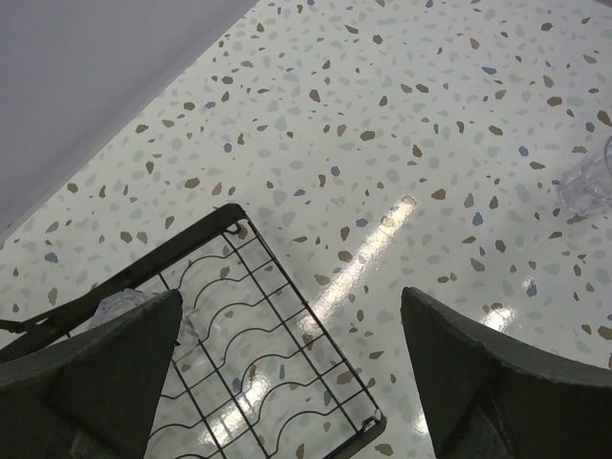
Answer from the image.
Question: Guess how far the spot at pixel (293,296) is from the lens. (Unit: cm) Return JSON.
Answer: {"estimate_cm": 45}

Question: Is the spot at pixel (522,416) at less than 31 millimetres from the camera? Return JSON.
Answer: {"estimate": false}

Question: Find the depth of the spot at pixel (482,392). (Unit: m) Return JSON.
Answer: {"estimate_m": 0.08}

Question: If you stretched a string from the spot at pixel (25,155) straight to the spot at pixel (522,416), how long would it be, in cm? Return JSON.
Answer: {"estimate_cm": 60}

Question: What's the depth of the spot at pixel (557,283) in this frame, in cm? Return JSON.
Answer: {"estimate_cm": 44}

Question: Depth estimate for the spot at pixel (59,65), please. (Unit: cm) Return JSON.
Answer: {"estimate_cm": 45}

